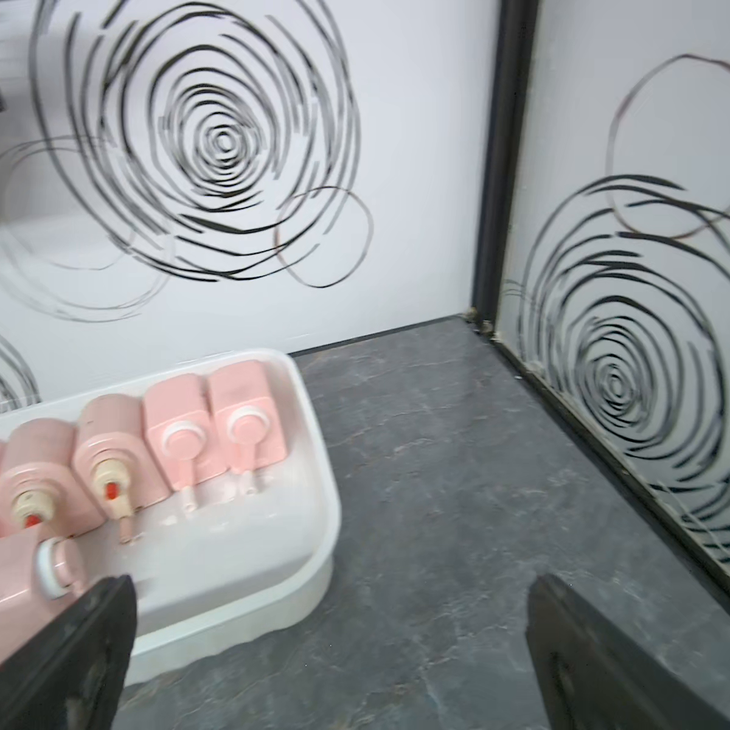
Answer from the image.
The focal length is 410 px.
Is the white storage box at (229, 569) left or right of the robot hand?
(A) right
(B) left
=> B
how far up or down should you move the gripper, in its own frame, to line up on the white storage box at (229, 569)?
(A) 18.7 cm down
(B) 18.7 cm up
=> A
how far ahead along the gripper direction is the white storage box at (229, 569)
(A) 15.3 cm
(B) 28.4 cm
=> A
